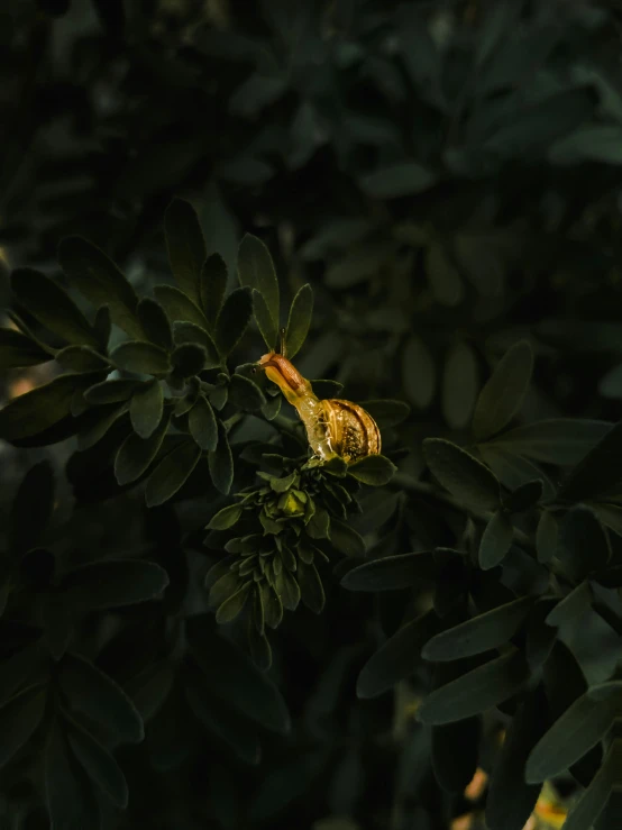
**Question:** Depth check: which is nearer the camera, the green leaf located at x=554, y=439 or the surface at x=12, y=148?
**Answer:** The green leaf located at x=554, y=439.

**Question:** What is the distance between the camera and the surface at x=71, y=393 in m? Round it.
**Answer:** 0.27 m.

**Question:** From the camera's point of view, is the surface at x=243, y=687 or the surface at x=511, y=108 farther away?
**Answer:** The surface at x=511, y=108.

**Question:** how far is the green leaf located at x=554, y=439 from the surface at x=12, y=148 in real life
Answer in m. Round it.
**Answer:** 0.20 m.

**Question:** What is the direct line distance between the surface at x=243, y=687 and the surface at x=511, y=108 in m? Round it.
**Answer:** 0.21 m.

